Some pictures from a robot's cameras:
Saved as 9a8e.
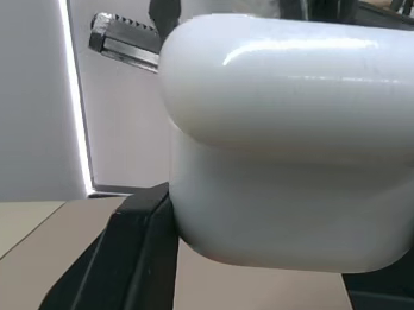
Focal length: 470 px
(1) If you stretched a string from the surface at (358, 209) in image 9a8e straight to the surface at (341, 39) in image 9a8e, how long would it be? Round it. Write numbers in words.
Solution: Three centimetres
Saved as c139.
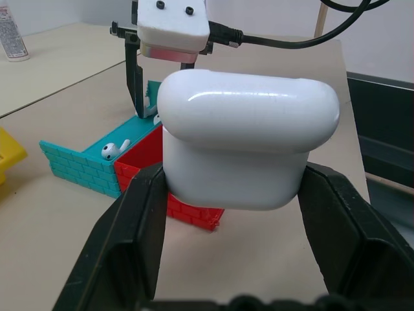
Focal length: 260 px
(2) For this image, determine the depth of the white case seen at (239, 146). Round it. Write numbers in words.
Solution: Seven centimetres
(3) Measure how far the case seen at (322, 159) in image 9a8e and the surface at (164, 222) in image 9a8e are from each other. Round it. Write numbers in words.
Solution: Three centimetres
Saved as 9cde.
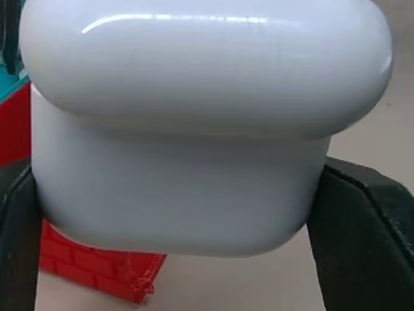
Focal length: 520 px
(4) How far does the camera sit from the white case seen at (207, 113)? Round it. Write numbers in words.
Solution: Seven centimetres
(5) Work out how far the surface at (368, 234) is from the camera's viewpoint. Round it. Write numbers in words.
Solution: Eight centimetres
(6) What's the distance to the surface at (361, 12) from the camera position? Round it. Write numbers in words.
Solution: Seven centimetres
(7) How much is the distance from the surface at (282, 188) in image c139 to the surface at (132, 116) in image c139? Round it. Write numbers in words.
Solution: Twenty-three centimetres
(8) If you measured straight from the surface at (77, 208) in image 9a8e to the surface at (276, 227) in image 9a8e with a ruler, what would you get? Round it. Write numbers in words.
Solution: Sixty-five centimetres
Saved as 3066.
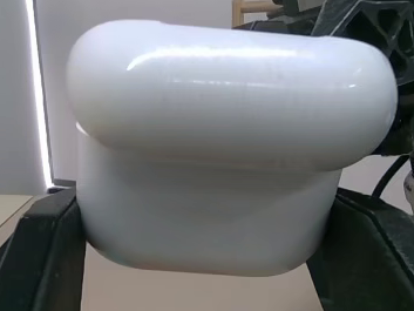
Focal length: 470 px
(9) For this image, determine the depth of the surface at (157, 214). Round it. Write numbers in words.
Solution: Eight centimetres
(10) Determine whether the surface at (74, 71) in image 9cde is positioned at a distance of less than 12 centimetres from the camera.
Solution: Yes
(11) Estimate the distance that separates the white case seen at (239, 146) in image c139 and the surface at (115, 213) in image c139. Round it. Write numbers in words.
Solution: Four centimetres
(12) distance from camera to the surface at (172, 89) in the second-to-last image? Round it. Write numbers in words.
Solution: Seven centimetres
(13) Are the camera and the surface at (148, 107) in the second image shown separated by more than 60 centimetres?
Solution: No
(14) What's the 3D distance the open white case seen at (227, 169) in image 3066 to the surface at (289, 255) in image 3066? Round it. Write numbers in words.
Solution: Two centimetres
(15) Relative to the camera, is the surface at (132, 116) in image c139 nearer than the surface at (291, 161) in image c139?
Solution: No
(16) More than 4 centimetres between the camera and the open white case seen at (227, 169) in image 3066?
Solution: Yes
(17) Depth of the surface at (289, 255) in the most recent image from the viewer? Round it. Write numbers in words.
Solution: Nine centimetres
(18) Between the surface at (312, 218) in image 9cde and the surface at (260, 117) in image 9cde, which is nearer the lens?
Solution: The surface at (260, 117) in image 9cde
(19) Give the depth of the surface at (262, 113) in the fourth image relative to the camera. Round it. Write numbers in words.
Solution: Seven centimetres
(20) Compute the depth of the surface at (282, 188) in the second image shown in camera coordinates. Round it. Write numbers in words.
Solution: Nine centimetres
